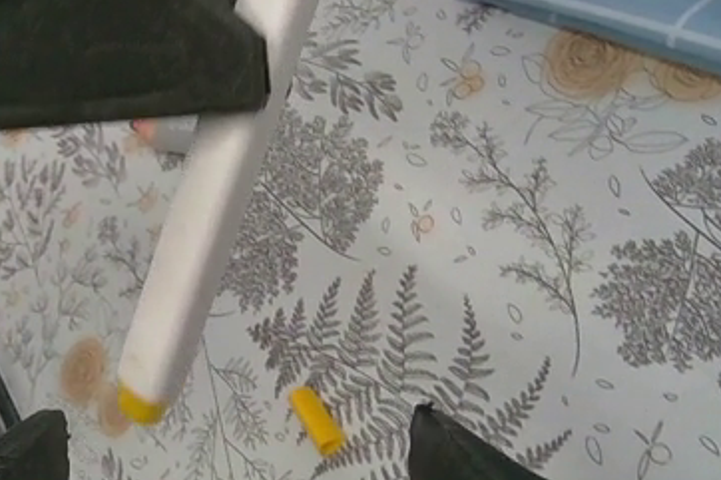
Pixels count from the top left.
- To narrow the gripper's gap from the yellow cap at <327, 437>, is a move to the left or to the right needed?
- Right
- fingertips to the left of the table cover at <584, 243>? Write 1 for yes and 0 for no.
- 1
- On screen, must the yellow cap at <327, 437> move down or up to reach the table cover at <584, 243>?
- Up
